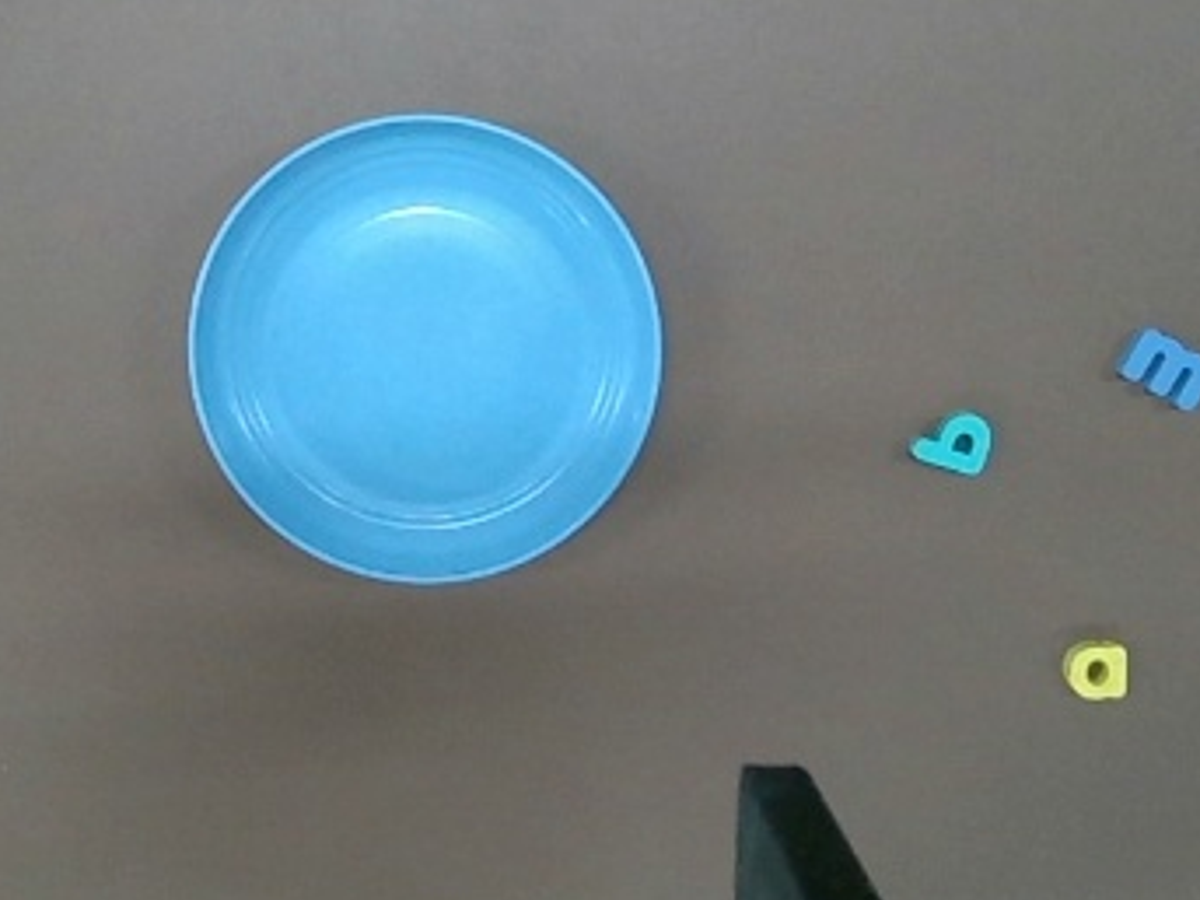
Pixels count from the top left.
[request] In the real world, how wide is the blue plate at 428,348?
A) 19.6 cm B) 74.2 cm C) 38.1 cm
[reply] A) 19.6 cm
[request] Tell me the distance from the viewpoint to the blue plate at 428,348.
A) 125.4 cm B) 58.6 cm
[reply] B) 58.6 cm
